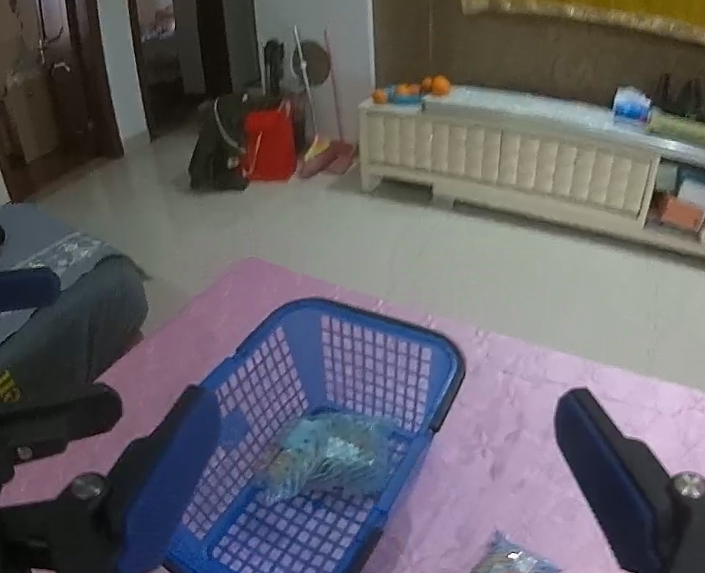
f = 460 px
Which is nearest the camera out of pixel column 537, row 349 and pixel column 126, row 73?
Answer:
Pixel column 537, row 349
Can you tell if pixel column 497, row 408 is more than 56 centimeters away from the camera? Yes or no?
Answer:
No
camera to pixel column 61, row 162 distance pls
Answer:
272 centimeters
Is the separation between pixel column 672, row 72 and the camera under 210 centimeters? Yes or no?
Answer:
Yes
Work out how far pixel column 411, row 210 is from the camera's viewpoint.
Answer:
166 centimeters
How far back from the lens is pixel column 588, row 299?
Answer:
119 centimeters
